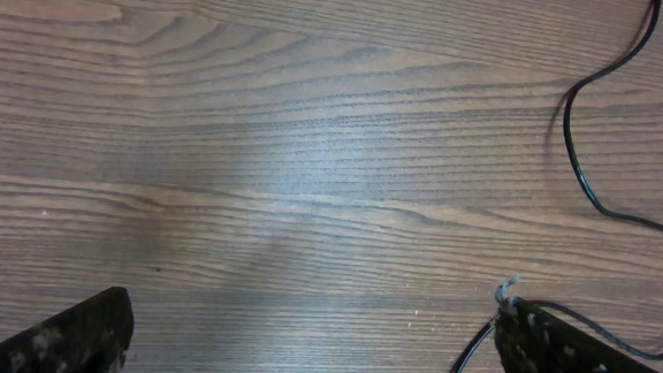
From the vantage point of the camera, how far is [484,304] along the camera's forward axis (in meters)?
0.307

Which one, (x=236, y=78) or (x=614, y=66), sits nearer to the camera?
(x=236, y=78)

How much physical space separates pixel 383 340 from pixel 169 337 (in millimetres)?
155

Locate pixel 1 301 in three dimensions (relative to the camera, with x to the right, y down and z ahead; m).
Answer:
(-0.213, 0.074, 0.234)

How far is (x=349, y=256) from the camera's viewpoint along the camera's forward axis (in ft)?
0.929

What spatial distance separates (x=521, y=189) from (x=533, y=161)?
2.6 cm

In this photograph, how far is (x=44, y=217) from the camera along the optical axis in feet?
0.788

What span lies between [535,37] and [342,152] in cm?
20.0

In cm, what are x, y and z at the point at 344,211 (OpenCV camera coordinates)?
(1.0, 1.9, 28.3)

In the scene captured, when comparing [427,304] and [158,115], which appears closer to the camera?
[158,115]

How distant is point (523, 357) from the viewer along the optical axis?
0.283 feet

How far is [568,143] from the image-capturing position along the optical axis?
32.5 centimetres

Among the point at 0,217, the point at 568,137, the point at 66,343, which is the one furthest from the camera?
the point at 568,137

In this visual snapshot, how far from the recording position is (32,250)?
239 millimetres

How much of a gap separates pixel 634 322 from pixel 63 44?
508mm

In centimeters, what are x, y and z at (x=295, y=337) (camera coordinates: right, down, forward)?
(-2.7, 11.0, 27.4)

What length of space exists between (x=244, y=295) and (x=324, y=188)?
96 mm

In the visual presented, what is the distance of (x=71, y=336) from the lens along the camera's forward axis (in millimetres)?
71

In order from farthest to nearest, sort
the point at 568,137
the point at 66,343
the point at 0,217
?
1. the point at 568,137
2. the point at 0,217
3. the point at 66,343

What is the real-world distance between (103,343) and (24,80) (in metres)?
0.244

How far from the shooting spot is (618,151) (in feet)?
1.108

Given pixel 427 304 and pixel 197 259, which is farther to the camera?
pixel 427 304

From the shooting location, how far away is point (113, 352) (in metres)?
0.086
